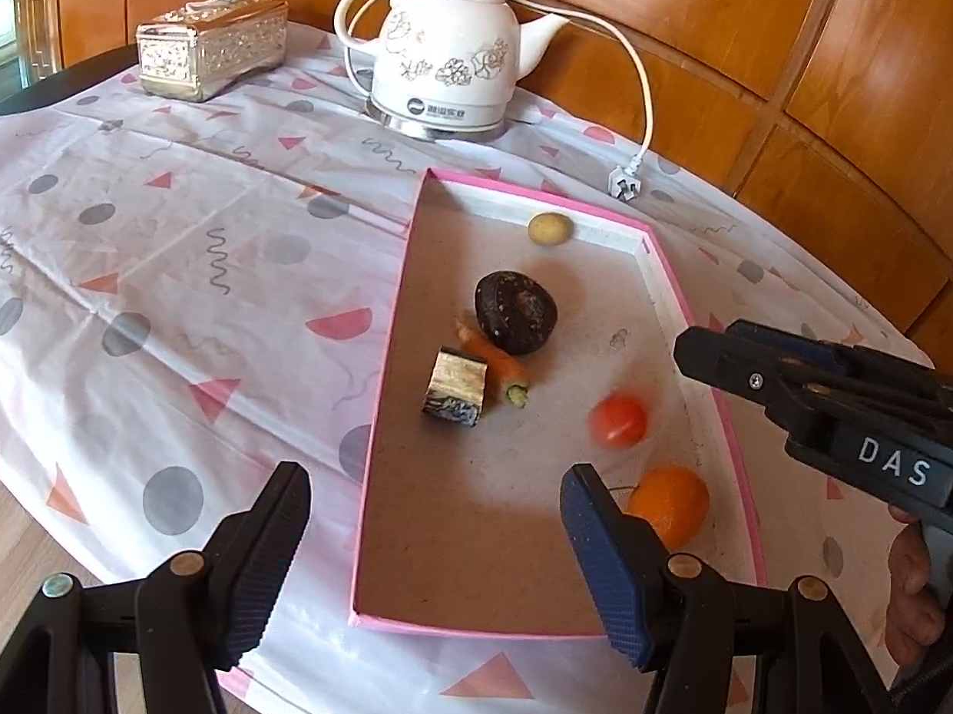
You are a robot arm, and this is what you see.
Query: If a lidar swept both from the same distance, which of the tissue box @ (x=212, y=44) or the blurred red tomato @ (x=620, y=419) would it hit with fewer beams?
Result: the blurred red tomato
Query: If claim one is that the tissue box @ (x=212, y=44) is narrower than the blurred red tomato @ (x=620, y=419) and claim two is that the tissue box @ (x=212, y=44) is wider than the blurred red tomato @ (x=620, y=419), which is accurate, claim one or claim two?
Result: claim two
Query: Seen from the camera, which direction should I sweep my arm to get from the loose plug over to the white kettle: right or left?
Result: left
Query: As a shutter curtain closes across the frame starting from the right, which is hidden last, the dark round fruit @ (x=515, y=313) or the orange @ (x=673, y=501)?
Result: the dark round fruit
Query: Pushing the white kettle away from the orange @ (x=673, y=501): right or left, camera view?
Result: left
